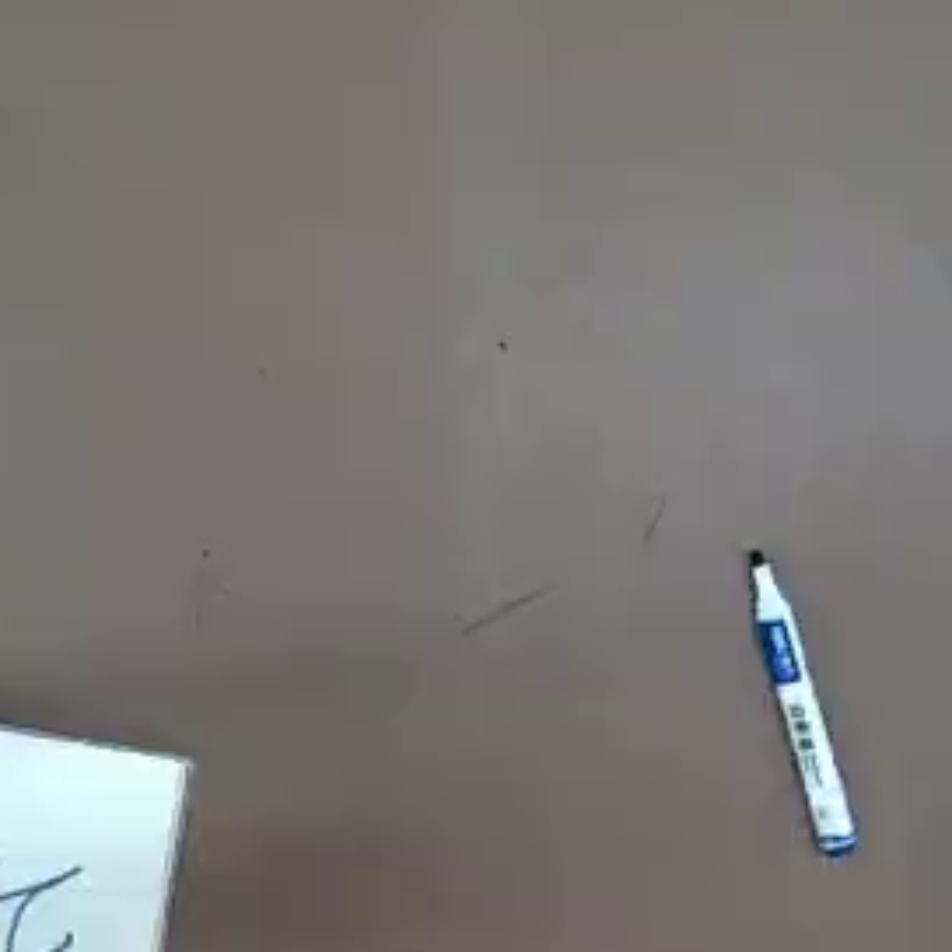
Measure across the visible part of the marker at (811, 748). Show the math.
Real span: about 13.8 cm
Edges: (753, 551), (843, 857)
Apparent span = sqrt((843 - 753)^2 + (857 - 551)^2) = 319 px
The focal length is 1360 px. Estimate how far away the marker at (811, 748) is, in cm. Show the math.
Depth = focal length * real span / apparent span = 1360 * 13.8 / 319 = 58.8 cm
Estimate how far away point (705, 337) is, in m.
0.57
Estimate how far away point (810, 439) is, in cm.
57.5
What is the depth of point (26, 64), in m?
0.56
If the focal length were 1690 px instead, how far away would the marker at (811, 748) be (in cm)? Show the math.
Depth = focal length * real span / apparent span = 1690 * 13.8 / 319 = 73.1 cm
